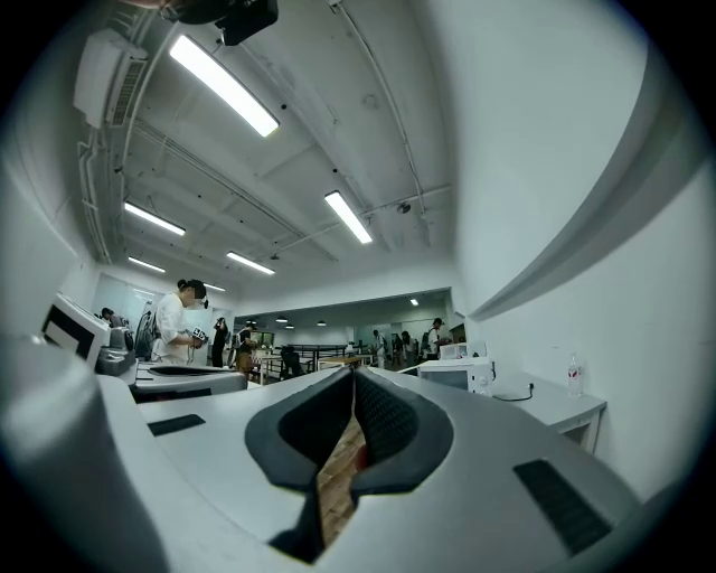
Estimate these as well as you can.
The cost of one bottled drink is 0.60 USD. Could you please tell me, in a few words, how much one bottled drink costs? 0.60 USD
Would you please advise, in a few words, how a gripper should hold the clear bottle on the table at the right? Gently around its middle, keeping it upright.
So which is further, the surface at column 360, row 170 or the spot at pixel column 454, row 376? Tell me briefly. Probably the surface at column 360, row 170.
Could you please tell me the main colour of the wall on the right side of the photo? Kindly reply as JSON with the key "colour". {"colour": "white"}
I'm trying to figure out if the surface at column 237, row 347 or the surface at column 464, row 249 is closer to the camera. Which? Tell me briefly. The surface at column 464, row 249 is closer.
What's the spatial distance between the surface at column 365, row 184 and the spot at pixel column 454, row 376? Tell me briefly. It's about 2.44m.
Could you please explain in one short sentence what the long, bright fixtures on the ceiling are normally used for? They are normally used to light the room.
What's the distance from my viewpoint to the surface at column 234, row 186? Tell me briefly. I'd estimate 2.09m.
